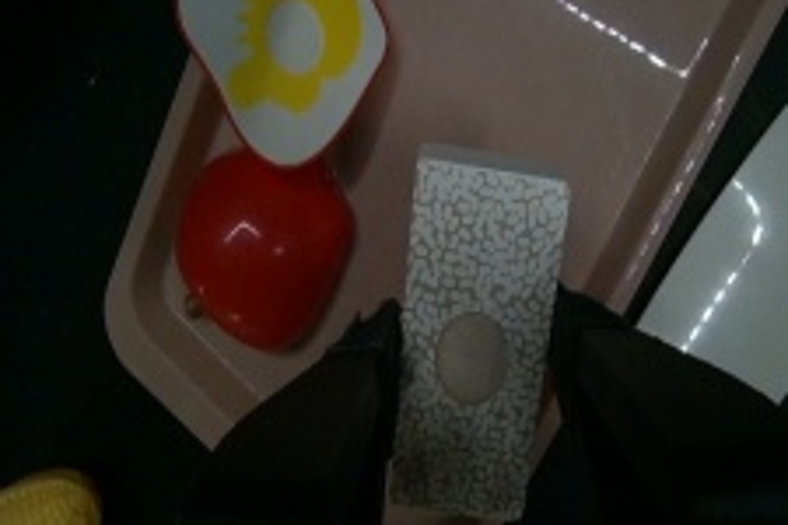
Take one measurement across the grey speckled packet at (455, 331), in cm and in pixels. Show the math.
Real size ~ 3.3 cm
Edge pixels: (405, 326), (544, 340)
Size in the image = sqrt((544 - 405)**2 + (340 - 326)**2) = 140 px
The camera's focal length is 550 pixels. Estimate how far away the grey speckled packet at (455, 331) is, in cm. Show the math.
Depth = focal length * real size / size in the image = 550 * 3.3 / 140 = 13.0 cm
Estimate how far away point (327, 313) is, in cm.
21.7
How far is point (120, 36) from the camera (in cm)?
20.9
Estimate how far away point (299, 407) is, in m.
0.092
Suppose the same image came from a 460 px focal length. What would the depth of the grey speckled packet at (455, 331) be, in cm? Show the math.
Depth = focal length * real size / size in the image = 460 * 3.3 / 140 = 10.8 cm
